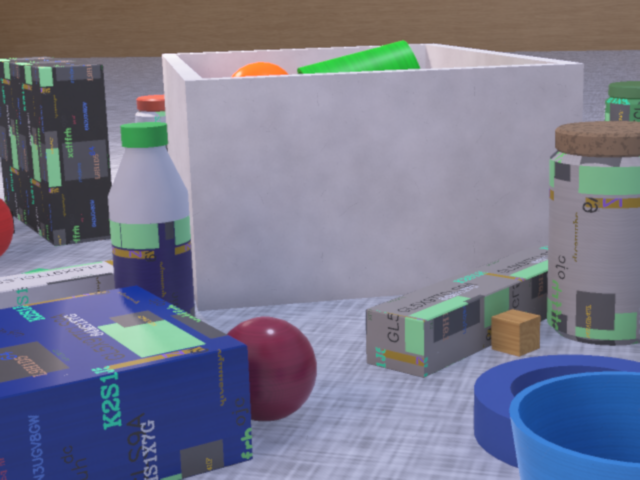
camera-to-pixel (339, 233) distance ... 81 cm.
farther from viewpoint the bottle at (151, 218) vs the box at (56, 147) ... The box.
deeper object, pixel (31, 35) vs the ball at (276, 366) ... Pixel (31, 35).
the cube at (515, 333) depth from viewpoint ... 68 cm.
